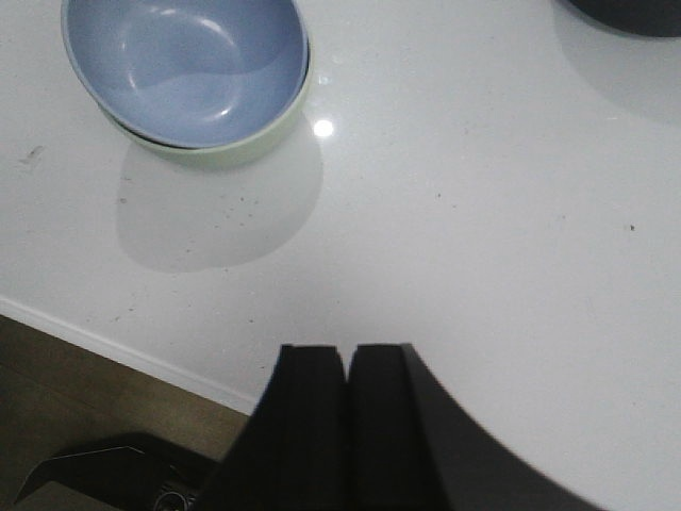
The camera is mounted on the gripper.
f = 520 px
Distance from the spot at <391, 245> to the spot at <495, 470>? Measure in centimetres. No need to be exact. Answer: 26 centimetres.
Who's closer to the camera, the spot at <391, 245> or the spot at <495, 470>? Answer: The spot at <495, 470>.
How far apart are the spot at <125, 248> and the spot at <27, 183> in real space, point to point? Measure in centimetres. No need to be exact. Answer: 8 centimetres.
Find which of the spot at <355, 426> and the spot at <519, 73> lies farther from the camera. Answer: The spot at <519, 73>.
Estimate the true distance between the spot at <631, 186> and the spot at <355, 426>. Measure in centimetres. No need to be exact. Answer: 33 centimetres.
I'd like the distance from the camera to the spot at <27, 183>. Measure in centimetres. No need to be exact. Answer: 35 centimetres.
